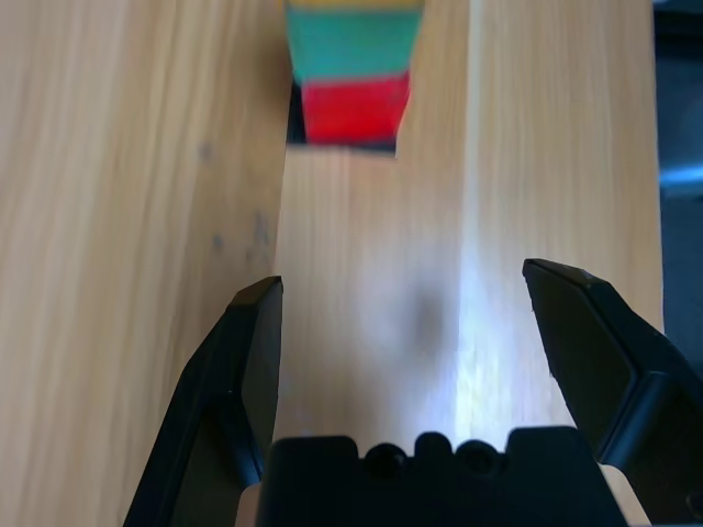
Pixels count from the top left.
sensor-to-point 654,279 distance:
20.0 cm
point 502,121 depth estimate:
20.7 cm
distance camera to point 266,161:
19.9 cm
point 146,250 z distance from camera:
19.1 cm
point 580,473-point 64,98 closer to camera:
Point 580,473
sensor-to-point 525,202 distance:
20.2 cm
